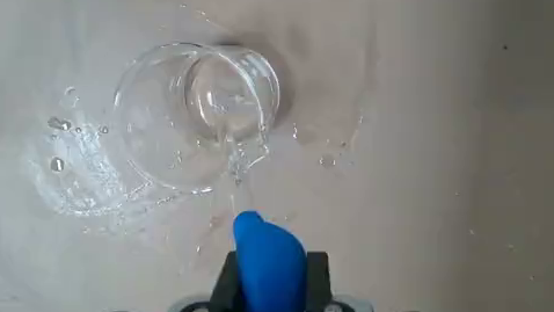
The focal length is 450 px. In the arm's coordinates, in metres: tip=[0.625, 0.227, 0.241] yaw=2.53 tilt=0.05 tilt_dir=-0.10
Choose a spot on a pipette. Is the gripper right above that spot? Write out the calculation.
Pipette: pixel (269, 276)
Where the gripper would land: (279, 272)
Offset right in the image ≈ -0.001 m
Offset up in the image ≈ 0.012 m
Image right, in the arm's axes = (cos(yaw), sin(yaw)) = (cos(2.53), sin(2.53)) = (-0.819, 0.574)
Image up, in the arm's axes = (-sin(yaw), cos(yaw)) = (-0.574, -0.819)
Move = offset right · image right + offset up · image up = -0.001 · (-0.819, 0.574) + 0.012 · (-0.574, -0.819) = (-0.006, -0.010) m
Goal = tip + move = (0.625, 0.227) + (-0.006, -0.010) = (0.619, 0.217) m
Distance to move = √((-0.006)² + (-0.010)²) = 0.012 m
Lined up (within 0.02 m)? 0.012 < 0.02, so yes
